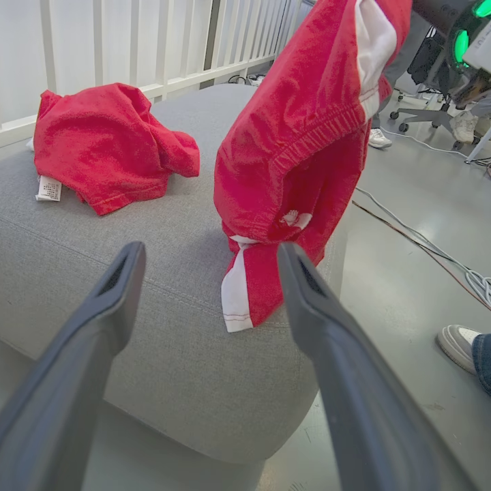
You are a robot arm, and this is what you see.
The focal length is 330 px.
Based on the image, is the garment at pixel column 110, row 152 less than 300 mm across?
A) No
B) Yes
B) Yes

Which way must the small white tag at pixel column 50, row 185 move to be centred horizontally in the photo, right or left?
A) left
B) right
B) right

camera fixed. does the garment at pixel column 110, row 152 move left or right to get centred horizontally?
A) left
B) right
B) right

